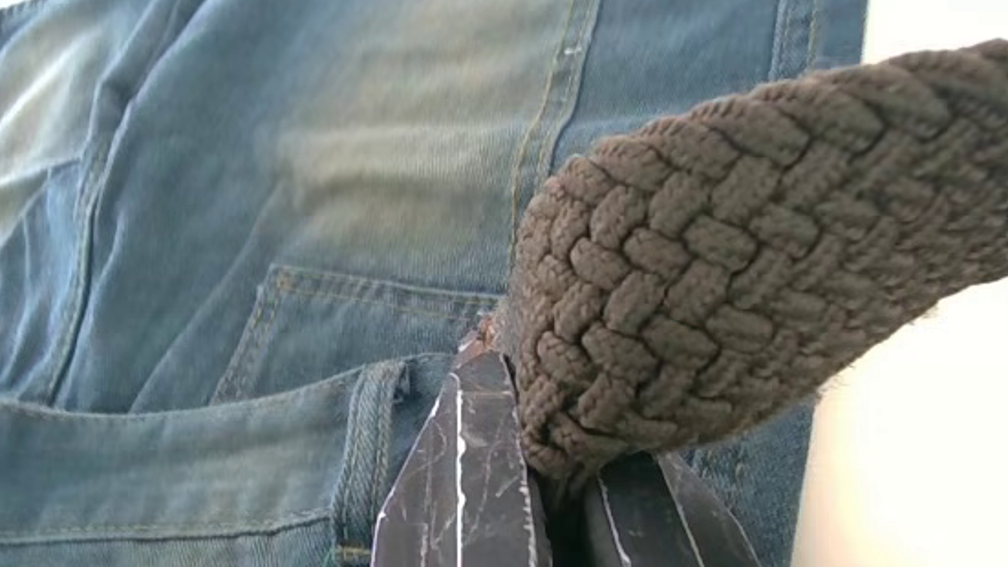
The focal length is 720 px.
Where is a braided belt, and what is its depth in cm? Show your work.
Position in the image: (756, 278)
Edge pixels: (747, 91), (833, 373)
Size in the image = √((833 - 747)² + (373 - 91)²) = 295 px
Real size ≈ 2.8 cm
Depth = focal length × real size / size in the image = 720 × 2.8 / 295 = 6.8 cm
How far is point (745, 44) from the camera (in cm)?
21.0
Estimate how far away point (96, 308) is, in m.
0.26
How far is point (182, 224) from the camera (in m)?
0.26
